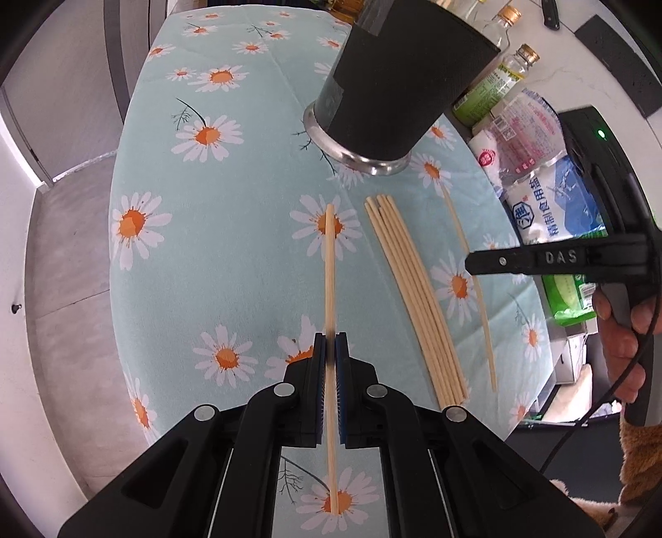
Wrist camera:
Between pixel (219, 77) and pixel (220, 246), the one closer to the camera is pixel (220, 246).
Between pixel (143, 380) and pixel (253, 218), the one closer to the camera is pixel (143, 380).
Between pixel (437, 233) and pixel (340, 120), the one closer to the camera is pixel (340, 120).
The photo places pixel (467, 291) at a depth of 22.1 cm.
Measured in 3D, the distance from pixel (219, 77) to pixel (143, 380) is 29.7 cm.
